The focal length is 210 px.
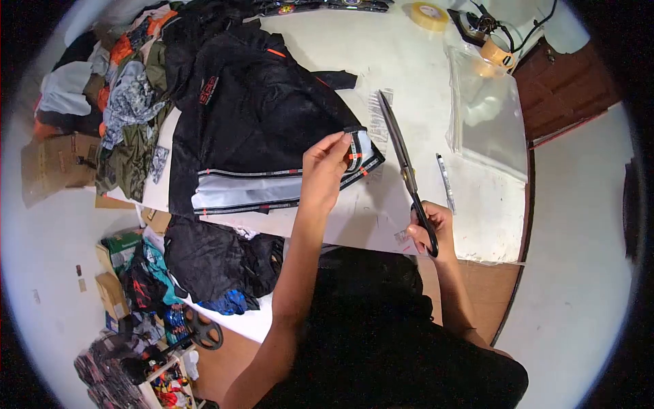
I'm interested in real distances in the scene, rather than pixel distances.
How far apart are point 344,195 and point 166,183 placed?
515 millimetres

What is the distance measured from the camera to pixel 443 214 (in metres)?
0.276

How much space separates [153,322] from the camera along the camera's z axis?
117.4 cm

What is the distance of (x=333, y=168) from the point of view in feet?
0.954

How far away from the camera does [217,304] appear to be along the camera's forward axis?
1.144 m

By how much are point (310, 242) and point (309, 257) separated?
27 mm

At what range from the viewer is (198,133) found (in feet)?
1.570

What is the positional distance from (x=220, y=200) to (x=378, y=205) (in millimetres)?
362

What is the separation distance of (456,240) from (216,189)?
574 millimetres

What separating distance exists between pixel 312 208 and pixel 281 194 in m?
0.173

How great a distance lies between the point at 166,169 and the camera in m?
0.502

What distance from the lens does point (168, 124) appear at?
50.8 cm

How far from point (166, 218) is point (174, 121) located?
93.7cm

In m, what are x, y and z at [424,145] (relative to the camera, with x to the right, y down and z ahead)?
(0.241, -0.152, 0.418)

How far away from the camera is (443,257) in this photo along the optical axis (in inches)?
10.92

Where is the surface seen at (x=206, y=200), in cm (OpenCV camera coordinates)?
(-28.2, -2.8, 46.7)

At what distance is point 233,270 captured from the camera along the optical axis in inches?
45.20

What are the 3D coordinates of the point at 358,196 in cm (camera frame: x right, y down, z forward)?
(8.3, -3.2, 44.0)
